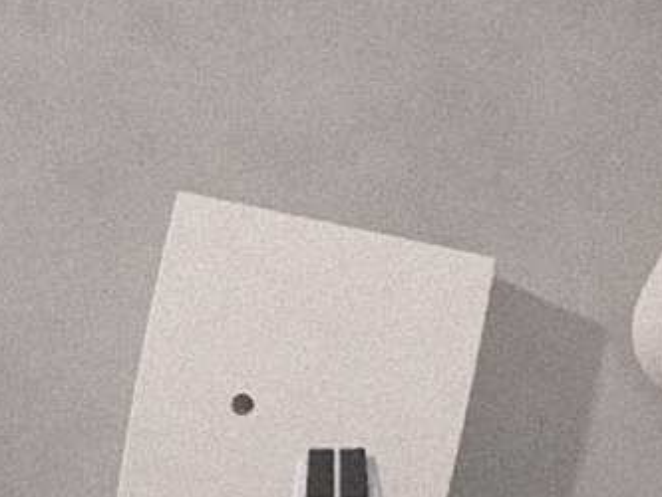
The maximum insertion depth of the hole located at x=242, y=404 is 1.0cm.
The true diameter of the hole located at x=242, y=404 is 0.7cm.
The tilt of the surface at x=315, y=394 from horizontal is 0 degrees.
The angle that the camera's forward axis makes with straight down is 6 degrees.
